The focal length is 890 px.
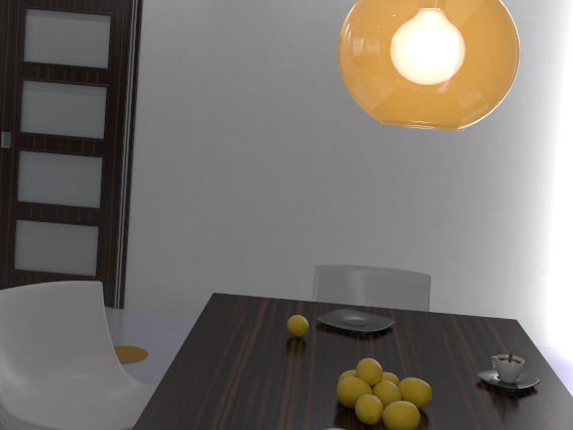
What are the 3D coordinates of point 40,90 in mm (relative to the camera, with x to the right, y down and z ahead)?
(-1565, -796, 5746)

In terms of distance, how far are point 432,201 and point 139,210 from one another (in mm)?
1873

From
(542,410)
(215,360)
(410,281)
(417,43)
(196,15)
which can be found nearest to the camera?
(417,43)

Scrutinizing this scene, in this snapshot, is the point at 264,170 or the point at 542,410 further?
the point at 264,170

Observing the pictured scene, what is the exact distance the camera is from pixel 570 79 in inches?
216

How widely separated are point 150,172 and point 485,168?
83.9 inches

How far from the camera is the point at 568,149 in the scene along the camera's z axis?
219 inches

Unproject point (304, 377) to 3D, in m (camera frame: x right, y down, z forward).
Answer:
(0.05, 0.45, 2.49)

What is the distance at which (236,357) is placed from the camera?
8.56ft

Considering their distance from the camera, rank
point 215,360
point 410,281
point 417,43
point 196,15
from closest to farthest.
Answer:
1. point 417,43
2. point 215,360
3. point 410,281
4. point 196,15

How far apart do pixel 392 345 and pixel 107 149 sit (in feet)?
11.1

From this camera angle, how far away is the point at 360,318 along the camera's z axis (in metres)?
3.10

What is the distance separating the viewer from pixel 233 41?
5.59m

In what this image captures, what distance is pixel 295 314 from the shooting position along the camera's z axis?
3.12m

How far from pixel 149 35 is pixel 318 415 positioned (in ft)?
12.7

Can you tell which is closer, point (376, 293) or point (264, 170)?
point (376, 293)

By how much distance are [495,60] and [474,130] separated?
4.06 meters

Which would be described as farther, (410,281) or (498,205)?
(498,205)

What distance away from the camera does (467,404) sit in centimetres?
237

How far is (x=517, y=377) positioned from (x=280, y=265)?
3.33 m

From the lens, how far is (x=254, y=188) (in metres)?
5.72

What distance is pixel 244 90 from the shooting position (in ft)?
18.5

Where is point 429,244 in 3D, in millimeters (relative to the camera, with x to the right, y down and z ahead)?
(914, 190, 5709)
